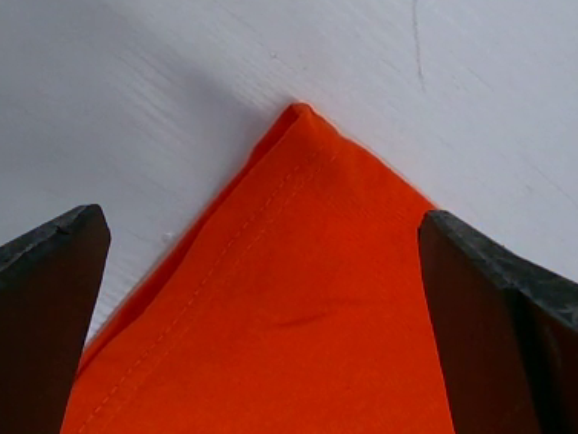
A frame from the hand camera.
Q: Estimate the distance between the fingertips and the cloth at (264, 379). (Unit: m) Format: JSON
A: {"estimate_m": 0.089}
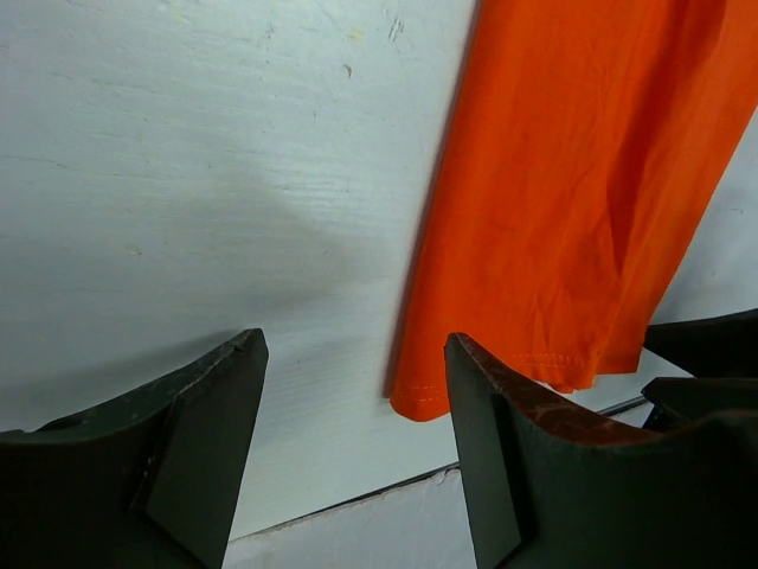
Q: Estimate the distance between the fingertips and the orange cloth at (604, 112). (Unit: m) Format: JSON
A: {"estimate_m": 0.148}
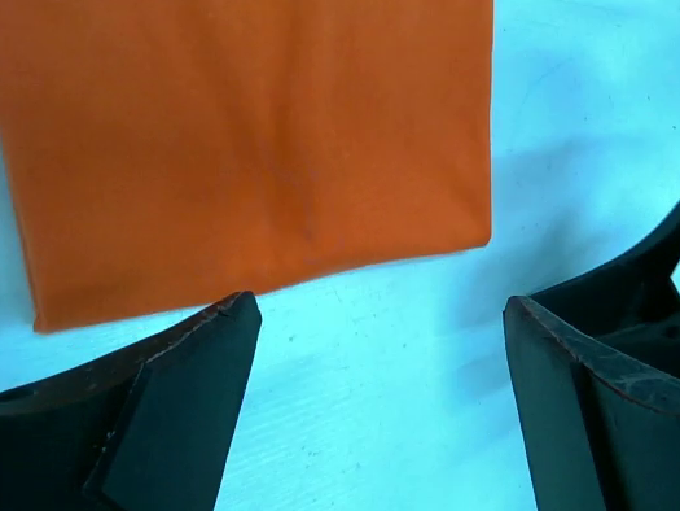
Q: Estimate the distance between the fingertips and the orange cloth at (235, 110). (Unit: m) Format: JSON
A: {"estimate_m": 0.103}
